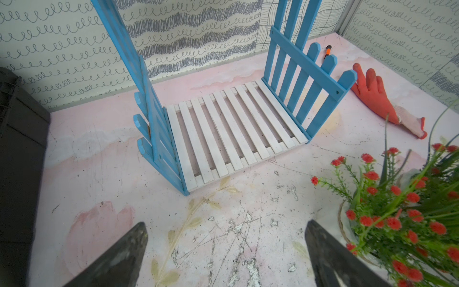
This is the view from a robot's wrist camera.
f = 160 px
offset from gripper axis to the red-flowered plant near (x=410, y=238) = 0.160 metres to the right, 0.047 metres down
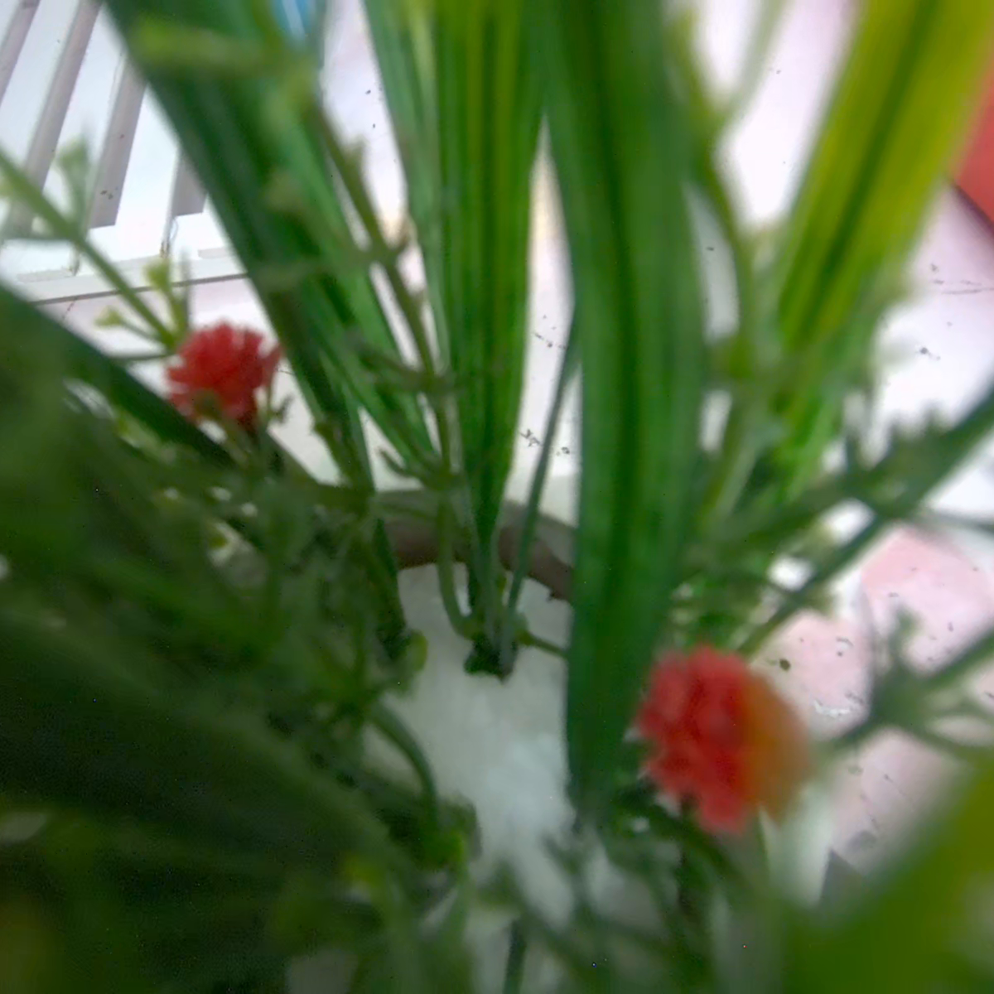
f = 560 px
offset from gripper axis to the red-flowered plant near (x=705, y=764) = 0.037 metres to the right, 0.022 metres up
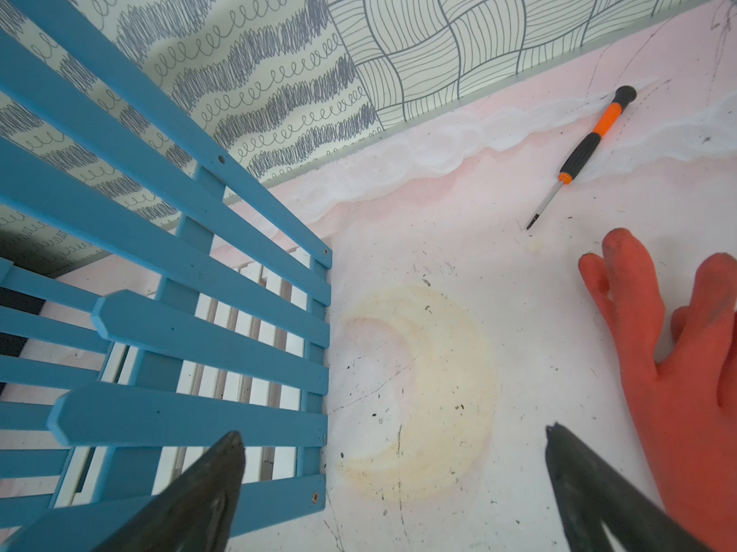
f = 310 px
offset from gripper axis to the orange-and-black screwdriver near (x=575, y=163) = 0.148 metres to the right, 0.048 metres up
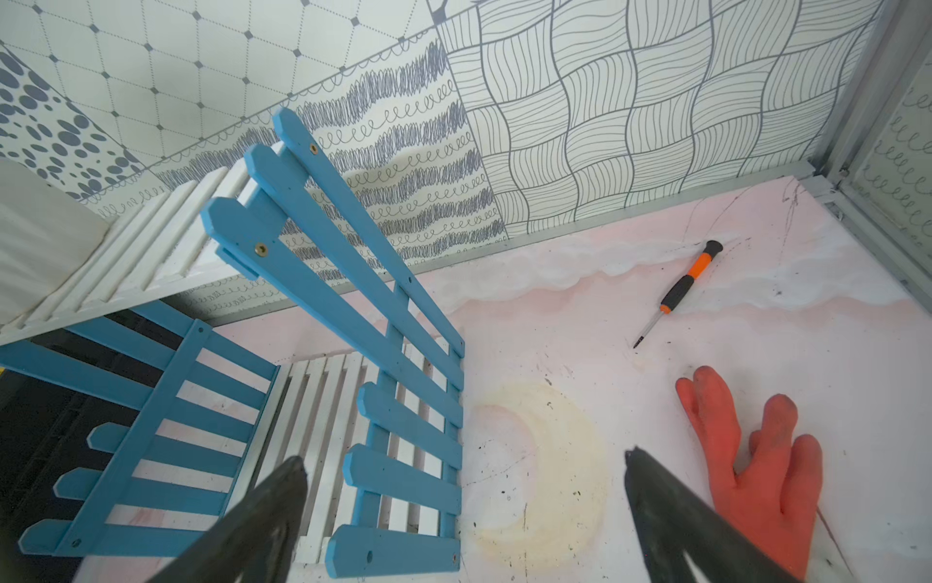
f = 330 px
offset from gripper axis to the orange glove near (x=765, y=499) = 0.204 metres to the right, 0.131 metres down
